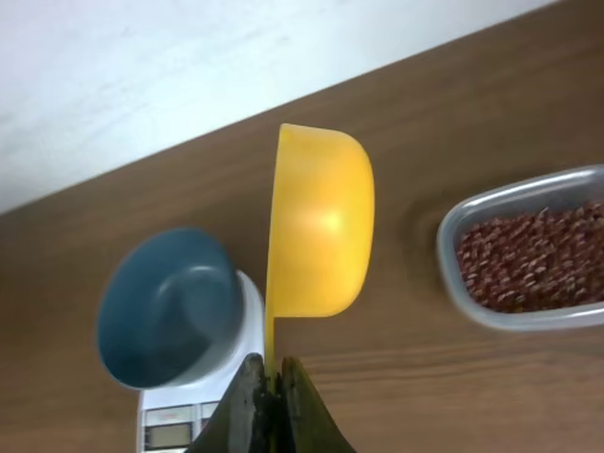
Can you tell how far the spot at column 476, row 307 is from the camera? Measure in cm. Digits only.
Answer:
32.3
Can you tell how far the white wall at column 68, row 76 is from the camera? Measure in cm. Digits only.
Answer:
56.3
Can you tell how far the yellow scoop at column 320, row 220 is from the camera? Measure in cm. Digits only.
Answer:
9.4
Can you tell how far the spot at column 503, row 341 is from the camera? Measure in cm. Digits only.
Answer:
37.1
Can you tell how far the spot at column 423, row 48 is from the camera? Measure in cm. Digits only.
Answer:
57.2
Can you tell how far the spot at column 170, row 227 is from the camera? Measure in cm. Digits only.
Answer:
60.2
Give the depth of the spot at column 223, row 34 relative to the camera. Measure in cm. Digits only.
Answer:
52.9
